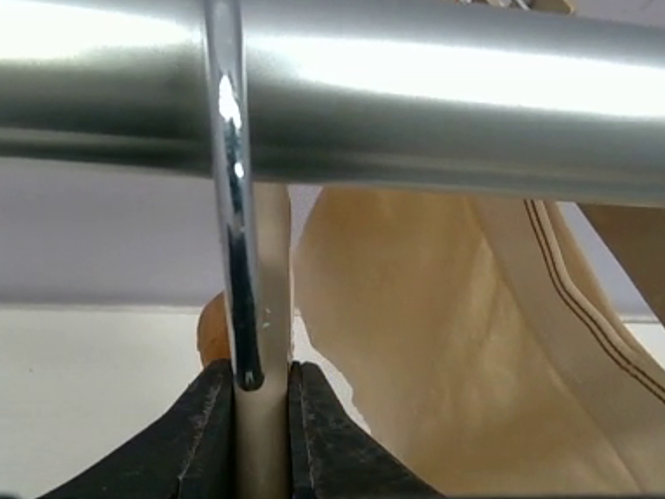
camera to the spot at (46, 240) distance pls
45.2 cm
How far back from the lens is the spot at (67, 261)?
47.5 cm
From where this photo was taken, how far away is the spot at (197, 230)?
46.1 cm
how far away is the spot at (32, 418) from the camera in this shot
46.6 cm
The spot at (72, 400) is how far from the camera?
48.0 cm
